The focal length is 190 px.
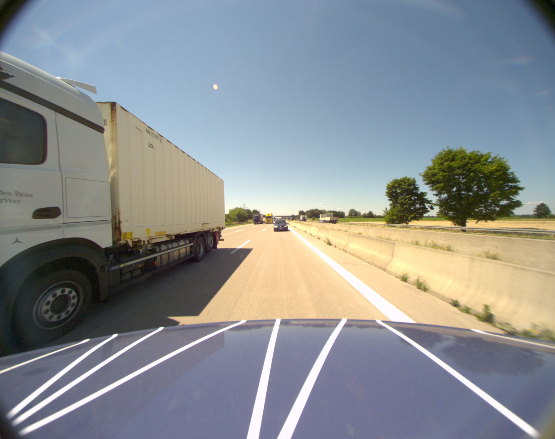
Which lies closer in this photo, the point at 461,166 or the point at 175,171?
the point at 175,171

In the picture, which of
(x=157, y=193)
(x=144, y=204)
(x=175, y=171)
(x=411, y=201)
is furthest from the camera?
(x=411, y=201)

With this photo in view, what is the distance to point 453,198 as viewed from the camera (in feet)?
90.3

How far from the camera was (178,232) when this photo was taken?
5855mm

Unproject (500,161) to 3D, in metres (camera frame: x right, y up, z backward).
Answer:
(27.68, 7.47, -24.28)

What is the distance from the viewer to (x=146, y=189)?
14.7 ft

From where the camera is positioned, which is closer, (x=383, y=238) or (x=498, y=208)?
(x=383, y=238)

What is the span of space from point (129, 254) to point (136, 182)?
1.76 meters

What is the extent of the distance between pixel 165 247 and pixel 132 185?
7.68 ft

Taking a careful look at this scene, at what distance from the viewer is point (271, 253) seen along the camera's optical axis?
9655 mm

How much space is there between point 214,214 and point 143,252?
16.5 feet

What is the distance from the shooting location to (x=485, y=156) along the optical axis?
82.3 feet

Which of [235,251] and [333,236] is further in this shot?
[333,236]

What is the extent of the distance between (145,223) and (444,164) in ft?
114

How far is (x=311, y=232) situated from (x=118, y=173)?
53.1 feet

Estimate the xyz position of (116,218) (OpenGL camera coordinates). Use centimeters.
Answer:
(-312, 6, -374)

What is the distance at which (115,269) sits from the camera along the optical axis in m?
3.83

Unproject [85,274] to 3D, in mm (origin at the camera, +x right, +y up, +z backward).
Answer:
(-3374, -922, -3409)

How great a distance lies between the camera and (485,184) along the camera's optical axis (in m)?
24.3

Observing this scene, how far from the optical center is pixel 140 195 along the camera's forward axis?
4302 mm

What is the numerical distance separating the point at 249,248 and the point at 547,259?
1021cm

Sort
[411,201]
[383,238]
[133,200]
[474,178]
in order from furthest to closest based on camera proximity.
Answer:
[411,201], [474,178], [383,238], [133,200]

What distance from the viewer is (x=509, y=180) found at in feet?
79.3
